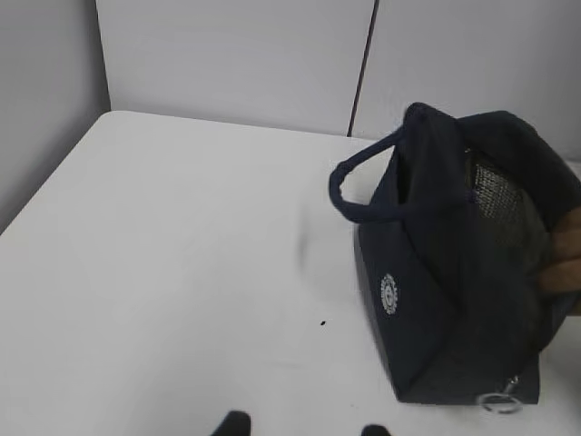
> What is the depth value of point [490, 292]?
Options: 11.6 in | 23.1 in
11.6 in
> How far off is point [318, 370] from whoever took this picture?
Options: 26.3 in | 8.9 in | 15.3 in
15.3 in
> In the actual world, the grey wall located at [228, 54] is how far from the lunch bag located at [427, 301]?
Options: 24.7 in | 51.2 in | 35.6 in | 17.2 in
17.2 in
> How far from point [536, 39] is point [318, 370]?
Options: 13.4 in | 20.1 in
20.1 in
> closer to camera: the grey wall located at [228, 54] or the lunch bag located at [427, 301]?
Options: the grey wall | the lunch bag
the lunch bag
